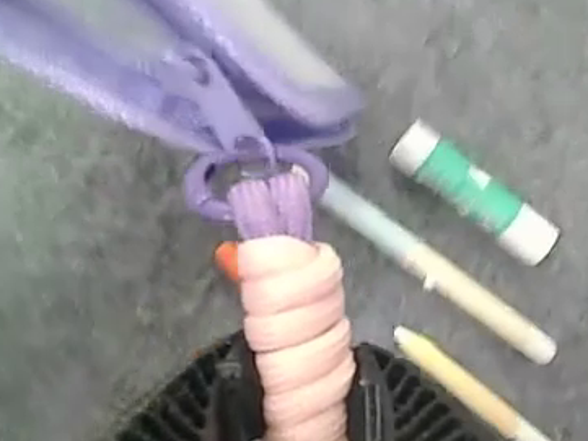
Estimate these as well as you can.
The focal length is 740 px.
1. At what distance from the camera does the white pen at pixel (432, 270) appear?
33.0 centimeters or so.
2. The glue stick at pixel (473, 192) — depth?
Roughly 33.4 centimeters from the viewpoint.
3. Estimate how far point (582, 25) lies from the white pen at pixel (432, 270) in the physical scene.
It comes to 14.7 centimeters.
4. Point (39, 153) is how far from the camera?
It's roughly 32.4 centimeters from the lens.
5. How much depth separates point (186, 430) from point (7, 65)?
22.0 centimeters behind.
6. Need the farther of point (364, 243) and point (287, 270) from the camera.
My answer is point (364, 243).
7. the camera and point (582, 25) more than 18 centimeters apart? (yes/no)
Yes
